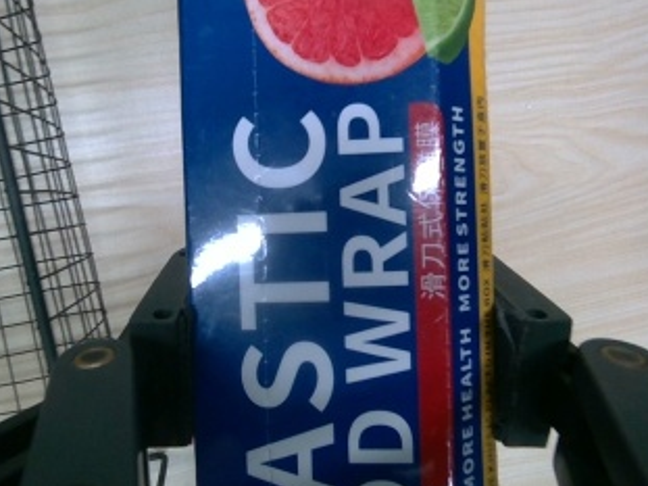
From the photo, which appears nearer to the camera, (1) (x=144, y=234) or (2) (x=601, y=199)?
(1) (x=144, y=234)

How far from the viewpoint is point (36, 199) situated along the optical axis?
0.22 m

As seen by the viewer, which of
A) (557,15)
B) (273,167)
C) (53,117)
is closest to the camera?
(273,167)

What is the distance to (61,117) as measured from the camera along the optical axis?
0.711ft

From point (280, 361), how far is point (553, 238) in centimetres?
27.2

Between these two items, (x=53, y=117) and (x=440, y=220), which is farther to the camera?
(x=53, y=117)

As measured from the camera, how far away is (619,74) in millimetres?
291

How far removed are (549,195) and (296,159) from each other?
0.27 m

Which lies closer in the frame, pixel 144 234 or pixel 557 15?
pixel 144 234

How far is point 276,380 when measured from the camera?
6.4 cm

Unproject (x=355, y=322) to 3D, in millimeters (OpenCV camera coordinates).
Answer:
(4, 11, 63)

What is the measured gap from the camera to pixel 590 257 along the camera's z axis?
0.984ft

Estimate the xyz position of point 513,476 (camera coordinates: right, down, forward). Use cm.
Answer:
(12.3, 15.3, 30.5)

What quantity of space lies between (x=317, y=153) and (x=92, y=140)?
203 mm

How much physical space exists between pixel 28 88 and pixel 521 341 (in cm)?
24.4

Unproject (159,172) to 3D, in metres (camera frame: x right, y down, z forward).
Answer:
(-0.087, -0.037, 0.231)

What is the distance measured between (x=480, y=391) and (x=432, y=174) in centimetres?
3.3

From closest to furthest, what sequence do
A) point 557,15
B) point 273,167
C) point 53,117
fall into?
1. point 273,167
2. point 53,117
3. point 557,15

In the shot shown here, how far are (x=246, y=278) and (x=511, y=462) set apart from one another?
1.010 ft

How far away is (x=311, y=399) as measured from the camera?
0.06 metres

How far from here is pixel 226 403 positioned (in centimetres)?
6.4

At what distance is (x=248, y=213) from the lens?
6.0 centimetres

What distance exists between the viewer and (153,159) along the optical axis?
229mm
